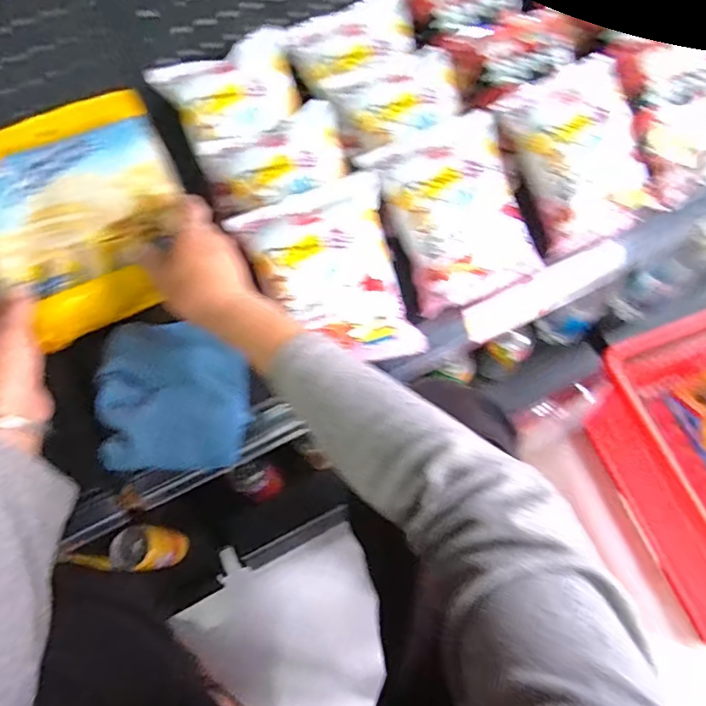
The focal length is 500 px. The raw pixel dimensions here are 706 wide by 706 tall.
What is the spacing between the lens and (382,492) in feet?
1.094

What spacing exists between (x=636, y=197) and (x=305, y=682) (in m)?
0.772

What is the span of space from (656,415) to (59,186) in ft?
2.859

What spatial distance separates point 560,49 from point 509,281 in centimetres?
26.2

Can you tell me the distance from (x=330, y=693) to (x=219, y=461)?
0.479 meters

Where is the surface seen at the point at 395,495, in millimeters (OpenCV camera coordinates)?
(27, 91, 322)

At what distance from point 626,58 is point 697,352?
18.11 inches

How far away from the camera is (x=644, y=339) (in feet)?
2.233

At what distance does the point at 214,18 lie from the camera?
0.505 m

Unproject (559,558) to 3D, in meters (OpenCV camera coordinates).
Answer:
(0.106, 0.105, 0.258)

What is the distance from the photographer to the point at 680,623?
0.763 metres

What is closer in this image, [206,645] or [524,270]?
[524,270]

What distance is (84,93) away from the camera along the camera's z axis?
504mm

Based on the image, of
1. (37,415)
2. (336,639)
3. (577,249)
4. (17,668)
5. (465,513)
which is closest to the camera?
(465,513)

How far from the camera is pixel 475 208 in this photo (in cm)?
47.9

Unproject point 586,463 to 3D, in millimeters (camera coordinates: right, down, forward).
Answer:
(398, 188, 860)

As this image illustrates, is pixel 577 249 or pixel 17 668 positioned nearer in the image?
pixel 17 668

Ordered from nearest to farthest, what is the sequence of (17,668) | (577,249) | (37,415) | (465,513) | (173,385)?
(465,513) < (17,668) < (37,415) < (173,385) < (577,249)

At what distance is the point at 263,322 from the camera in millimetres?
380

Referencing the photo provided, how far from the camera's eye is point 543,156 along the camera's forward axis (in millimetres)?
508

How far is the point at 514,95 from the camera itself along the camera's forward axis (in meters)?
0.513

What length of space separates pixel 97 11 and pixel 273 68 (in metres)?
0.165

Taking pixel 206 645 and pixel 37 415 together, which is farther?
pixel 206 645
